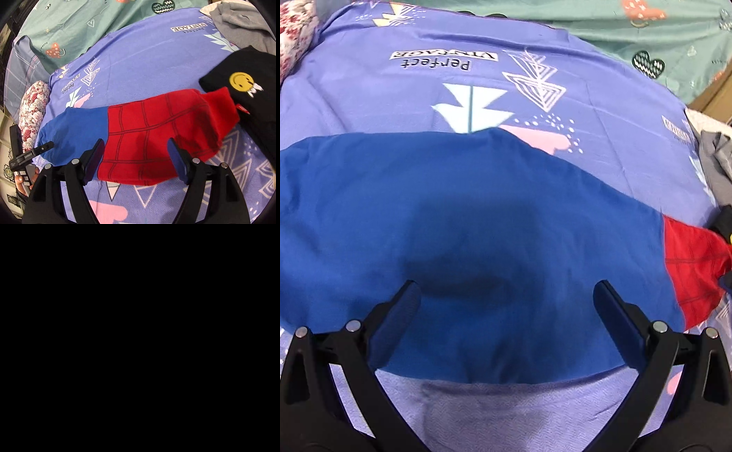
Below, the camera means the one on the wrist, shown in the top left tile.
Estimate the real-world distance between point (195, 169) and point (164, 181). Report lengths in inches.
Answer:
Approx. 2.9 in
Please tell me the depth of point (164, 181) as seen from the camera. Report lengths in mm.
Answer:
Approx. 117 mm
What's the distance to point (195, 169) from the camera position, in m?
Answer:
Approx. 0.062 m
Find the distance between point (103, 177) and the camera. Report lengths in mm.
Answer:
Approx. 143 mm
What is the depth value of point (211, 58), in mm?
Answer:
Approx. 194 mm
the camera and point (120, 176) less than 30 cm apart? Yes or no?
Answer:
Yes
